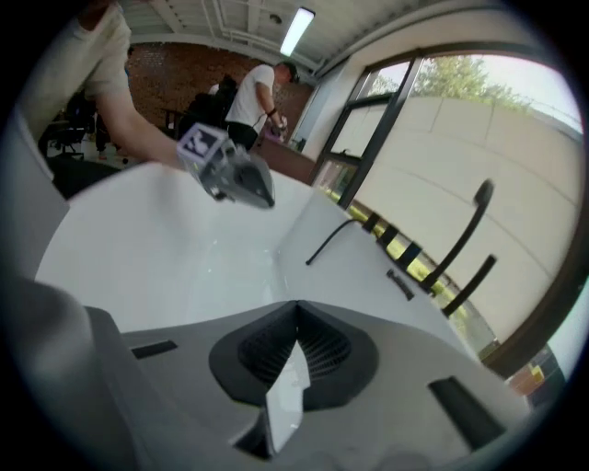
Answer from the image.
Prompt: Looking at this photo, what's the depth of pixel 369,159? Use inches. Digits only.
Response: 47.5

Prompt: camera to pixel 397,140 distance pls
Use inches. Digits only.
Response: 37.9

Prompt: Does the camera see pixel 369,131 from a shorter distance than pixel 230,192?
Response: no

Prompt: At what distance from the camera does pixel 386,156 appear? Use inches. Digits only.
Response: 42.7

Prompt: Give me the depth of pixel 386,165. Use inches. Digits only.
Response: 42.4

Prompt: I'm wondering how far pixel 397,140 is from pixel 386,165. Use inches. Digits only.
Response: 10.3

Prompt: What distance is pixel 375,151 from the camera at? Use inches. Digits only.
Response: 45.4

